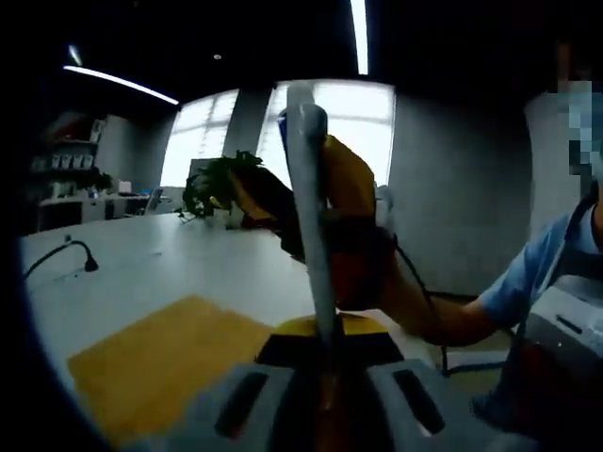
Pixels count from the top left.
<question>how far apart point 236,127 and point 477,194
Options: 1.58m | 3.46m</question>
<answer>3.46m</answer>
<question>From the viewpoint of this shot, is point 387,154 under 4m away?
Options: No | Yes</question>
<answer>Yes</answer>
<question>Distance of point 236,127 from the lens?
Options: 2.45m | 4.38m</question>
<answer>2.45m</answer>
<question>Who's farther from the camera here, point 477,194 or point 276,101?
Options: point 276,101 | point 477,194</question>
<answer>point 276,101</answer>
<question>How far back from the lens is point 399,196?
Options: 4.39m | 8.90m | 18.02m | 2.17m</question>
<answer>2.17m</answer>
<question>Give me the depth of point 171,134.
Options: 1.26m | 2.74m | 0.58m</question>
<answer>2.74m</answer>
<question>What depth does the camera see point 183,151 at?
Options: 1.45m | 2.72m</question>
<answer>2.72m</answer>
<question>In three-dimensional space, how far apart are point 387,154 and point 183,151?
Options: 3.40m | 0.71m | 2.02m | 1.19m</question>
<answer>3.40m</answer>
